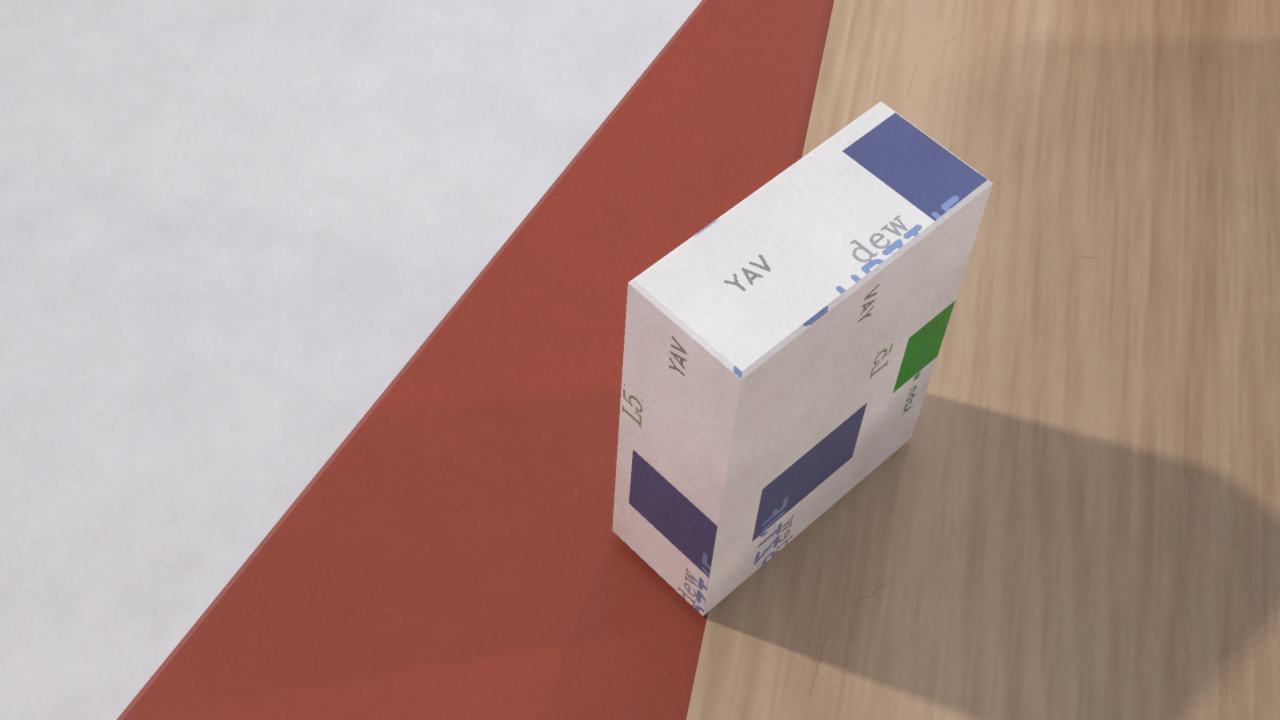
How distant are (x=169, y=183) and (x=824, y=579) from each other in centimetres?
109.8

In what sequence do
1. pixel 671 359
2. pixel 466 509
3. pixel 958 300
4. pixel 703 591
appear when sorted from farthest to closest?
pixel 958 300, pixel 466 509, pixel 703 591, pixel 671 359

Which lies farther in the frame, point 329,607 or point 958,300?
point 958,300

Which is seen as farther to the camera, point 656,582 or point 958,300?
point 958,300

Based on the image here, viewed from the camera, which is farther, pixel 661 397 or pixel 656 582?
pixel 656 582

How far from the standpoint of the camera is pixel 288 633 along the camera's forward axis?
13.29 inches

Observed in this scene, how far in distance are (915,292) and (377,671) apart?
0.128 m

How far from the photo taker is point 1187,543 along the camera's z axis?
35.7 centimetres

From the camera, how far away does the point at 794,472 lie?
1.065 ft

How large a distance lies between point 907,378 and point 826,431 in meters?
0.026

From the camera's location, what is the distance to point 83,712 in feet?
3.559

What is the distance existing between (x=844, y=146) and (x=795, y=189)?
1.4 cm

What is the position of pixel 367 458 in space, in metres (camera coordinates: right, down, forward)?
(-0.058, 0.021, 0.362)

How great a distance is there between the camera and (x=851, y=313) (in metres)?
0.291

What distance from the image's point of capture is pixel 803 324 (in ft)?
0.919

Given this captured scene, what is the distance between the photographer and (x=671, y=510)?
32.3cm

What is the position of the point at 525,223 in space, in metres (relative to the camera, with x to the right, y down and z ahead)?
(-0.027, -0.033, 0.403)

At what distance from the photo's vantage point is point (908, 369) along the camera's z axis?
1.101 ft

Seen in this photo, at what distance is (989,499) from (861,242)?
94mm

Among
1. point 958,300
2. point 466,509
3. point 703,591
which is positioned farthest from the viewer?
point 958,300

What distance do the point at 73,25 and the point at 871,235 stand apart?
1297 millimetres

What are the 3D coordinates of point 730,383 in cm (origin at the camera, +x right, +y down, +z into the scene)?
(1.5, 0.4, 27.7)

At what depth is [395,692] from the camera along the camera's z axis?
1.086ft
